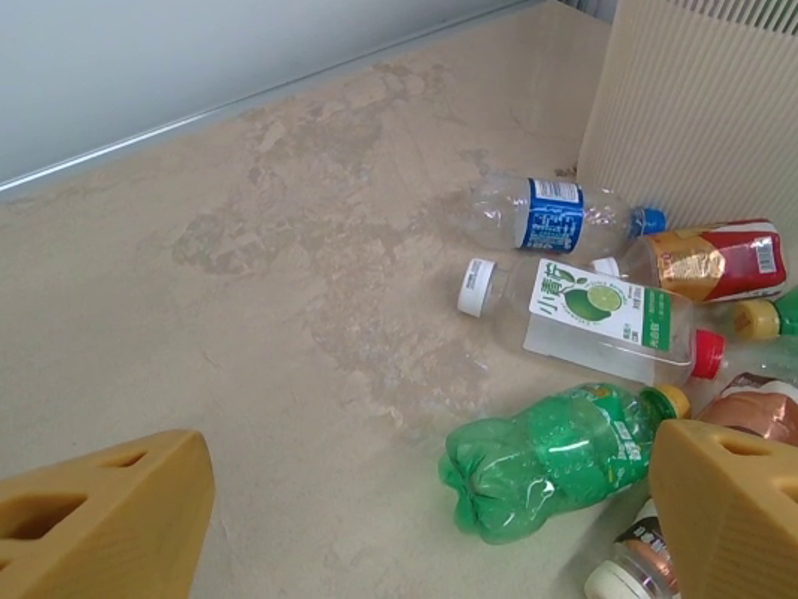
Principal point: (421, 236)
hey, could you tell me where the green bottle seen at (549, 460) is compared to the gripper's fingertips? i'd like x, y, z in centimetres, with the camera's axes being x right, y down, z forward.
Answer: (6.5, 8.1, 20.4)
